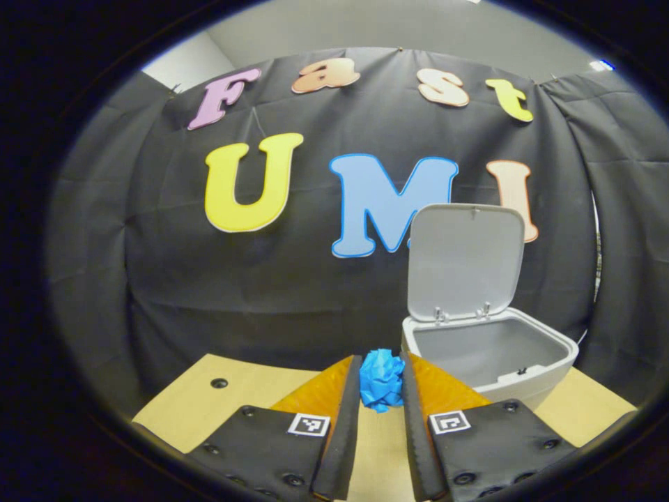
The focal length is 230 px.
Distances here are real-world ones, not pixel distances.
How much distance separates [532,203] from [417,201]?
0.417 metres

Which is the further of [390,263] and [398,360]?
[390,263]

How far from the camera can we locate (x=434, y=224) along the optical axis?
286 millimetres

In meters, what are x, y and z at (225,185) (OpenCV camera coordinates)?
(-0.354, -0.233, 0.622)

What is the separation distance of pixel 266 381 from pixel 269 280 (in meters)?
0.333

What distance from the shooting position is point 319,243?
23.49 inches

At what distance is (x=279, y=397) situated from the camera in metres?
0.440

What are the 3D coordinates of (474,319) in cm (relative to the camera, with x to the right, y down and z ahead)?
(22.7, 13.0, 29.8)

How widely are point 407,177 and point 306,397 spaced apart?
1.994ft

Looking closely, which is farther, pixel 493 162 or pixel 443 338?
pixel 493 162

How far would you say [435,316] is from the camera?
0.312m

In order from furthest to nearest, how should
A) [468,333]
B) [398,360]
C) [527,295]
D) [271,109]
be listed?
[271,109], [527,295], [468,333], [398,360]

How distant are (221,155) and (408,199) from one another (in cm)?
63.3

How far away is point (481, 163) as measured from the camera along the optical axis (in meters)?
0.525

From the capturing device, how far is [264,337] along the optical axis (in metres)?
0.621

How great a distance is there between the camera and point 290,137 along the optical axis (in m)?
0.606

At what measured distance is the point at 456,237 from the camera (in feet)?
0.939

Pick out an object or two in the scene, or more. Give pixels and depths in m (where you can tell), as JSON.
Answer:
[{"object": "crumpled blue paper", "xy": [382, 377], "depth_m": 0.102}, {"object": "wooden desktop", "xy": [196, 408]}]
